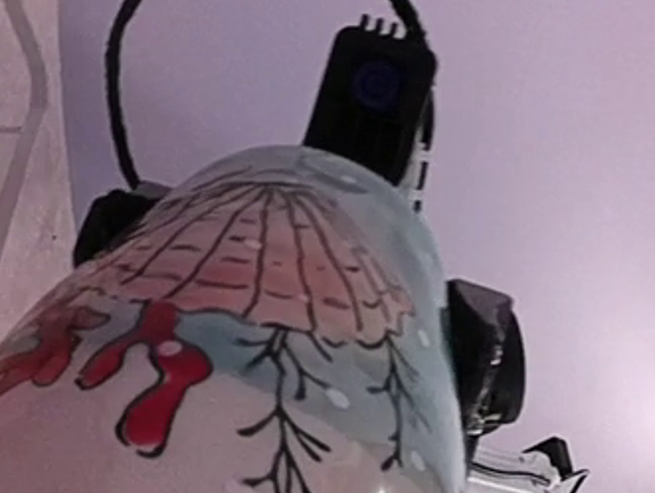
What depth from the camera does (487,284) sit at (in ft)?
2.498

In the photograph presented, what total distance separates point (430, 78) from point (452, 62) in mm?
510

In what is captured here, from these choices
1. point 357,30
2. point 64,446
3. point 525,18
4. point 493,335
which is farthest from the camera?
point 525,18

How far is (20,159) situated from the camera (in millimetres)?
538

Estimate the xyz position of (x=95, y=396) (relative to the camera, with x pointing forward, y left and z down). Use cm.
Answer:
(7.6, 2.7, 1.7)

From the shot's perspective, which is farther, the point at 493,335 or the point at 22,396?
the point at 493,335

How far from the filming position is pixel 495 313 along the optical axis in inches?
6.06

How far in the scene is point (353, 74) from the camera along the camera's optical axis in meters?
0.220

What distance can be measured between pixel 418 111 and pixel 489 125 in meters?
0.525

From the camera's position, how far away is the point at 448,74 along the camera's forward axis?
704 mm

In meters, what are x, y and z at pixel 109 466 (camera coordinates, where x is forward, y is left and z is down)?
(0.069, 0.023, 0.023)

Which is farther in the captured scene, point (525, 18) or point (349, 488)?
point (525, 18)

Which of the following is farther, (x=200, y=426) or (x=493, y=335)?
(x=493, y=335)

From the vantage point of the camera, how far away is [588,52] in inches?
27.49

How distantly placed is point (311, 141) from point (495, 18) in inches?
21.29

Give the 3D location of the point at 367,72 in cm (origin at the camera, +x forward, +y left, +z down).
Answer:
(21.9, -1.2, -5.6)

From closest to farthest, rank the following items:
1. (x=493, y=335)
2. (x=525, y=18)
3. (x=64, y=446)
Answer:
(x=64, y=446), (x=493, y=335), (x=525, y=18)

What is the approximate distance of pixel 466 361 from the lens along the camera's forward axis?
14.7cm

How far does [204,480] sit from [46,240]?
1.870 ft

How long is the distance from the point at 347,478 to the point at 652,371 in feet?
2.731

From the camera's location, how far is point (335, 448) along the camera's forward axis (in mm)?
76

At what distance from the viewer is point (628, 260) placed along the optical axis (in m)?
0.756

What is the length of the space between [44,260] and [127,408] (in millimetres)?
553
